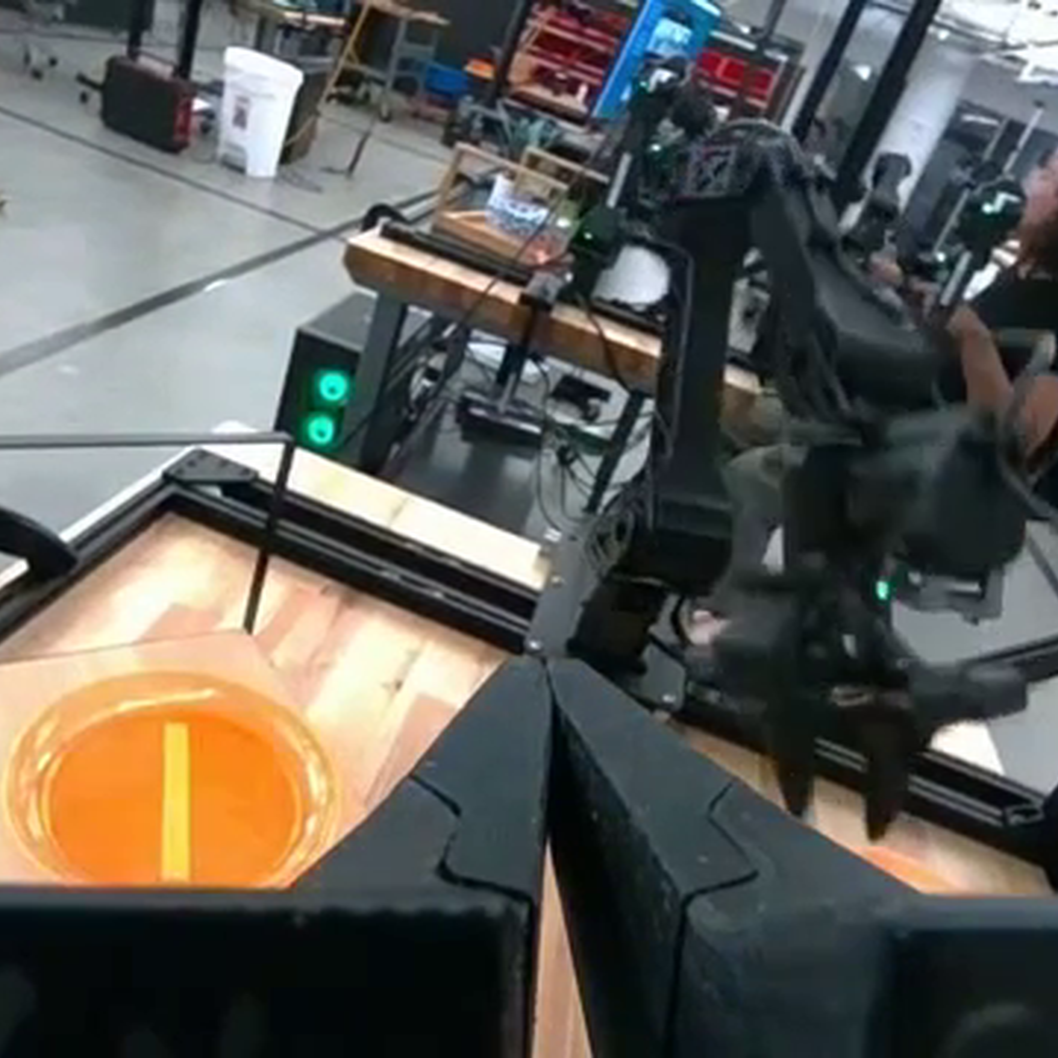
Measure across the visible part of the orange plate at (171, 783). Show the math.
Physical size: about 15.5 cm
Opposite edges: (7, 780), (333, 780)
Size in pixels = 333 - 7 = 326 px
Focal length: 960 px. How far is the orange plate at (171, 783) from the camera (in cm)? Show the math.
Depth = focal length * physical size / size in pixels = 960 * 15.5 / 326 = 45.6 cm
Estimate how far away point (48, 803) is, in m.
0.44
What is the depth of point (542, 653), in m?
0.71
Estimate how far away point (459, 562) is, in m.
0.79
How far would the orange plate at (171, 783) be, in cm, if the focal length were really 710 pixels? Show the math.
Depth = focal length * physical size / size in pixels = 710 * 15.5 / 326 = 33.8 cm
